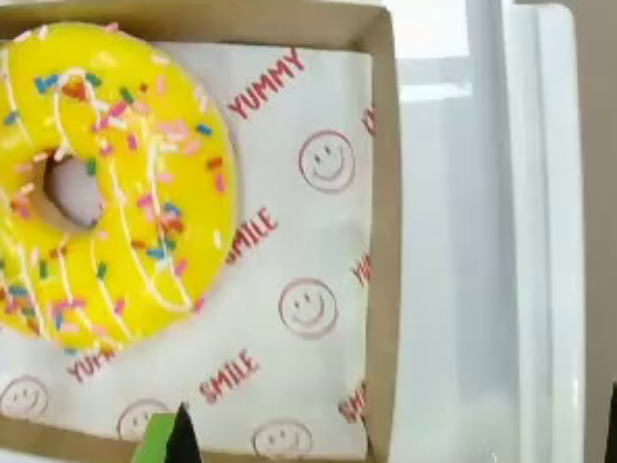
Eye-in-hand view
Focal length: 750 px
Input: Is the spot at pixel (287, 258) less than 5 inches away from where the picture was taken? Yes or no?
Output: No.
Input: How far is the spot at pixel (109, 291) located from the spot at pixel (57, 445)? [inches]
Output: Around 2.4 inches.
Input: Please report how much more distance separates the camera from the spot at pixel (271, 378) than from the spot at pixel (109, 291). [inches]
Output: Around 1.4 inches.
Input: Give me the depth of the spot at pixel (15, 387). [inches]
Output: Around 9.3 inches.
